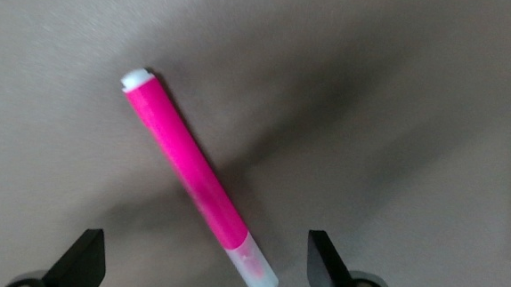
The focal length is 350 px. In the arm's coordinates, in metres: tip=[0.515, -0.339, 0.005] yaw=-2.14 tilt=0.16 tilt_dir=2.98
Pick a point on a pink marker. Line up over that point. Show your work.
Pink marker: pixel (194, 179)
Spot straight below the gripper: (207, 222)
Gap right in the image ≈ -0.006 m
Gap up in the image ≈ 0.031 m
Image right, in the arm's axes = (cos(yaw), sin(yaw)) = (cos(-2.14), sin(-2.14)) = (-0.539, -0.842)
Image up, in the arm's axes = (-sin(yaw), cos(yaw)) = (0.842, -0.539)
Move = gap right × image right + gap up × image up = -0.006 × (-0.539, -0.842) + 0.031 × (0.842, -0.539) = (0.029, -0.012) m
Target = tip + move = (0.515, -0.339) + (0.029, -0.012) = (0.544, -0.351) m
Length of the move = √(0.029² + (-0.012)²) = 0.031 m
Lined up before the move (within 0.02 m)? 0.031 ≥ 0.02, so no
